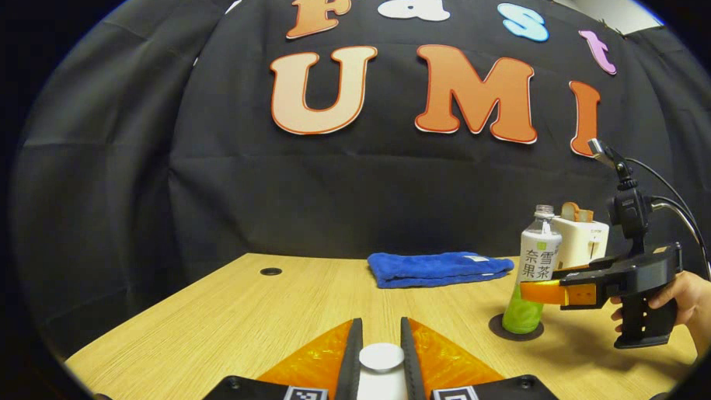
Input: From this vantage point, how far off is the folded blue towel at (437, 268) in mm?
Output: roughly 537 millimetres
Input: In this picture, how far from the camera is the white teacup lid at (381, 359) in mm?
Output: roughly 96 millimetres
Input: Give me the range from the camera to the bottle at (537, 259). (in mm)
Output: roughly 251 millimetres
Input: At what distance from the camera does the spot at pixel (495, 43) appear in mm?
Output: roughly 559 millimetres
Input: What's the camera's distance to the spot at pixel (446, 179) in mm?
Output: roughly 648 millimetres
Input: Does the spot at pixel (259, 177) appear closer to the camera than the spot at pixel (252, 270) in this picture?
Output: no
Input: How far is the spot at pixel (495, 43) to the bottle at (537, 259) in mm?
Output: roughly 771 millimetres
